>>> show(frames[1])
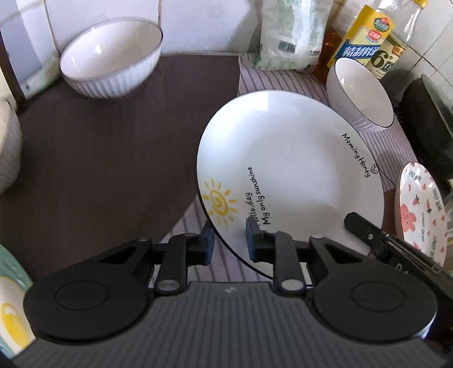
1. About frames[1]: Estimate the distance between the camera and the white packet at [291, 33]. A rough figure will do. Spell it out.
nine inches
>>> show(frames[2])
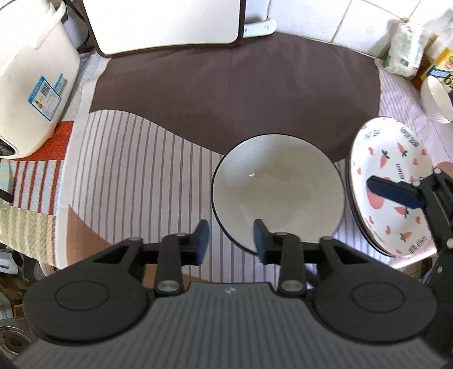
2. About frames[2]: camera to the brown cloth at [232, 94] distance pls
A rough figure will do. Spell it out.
eleven inches
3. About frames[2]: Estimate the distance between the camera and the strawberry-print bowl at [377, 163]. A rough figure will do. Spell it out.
ten inches
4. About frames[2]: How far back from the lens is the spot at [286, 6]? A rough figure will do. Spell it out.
eleven inches
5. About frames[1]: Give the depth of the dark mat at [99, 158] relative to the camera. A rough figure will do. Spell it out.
seven inches
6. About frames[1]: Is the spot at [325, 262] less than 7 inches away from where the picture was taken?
yes
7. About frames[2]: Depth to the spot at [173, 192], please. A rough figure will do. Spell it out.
ten inches
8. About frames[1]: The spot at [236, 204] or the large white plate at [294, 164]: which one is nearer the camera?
the spot at [236, 204]
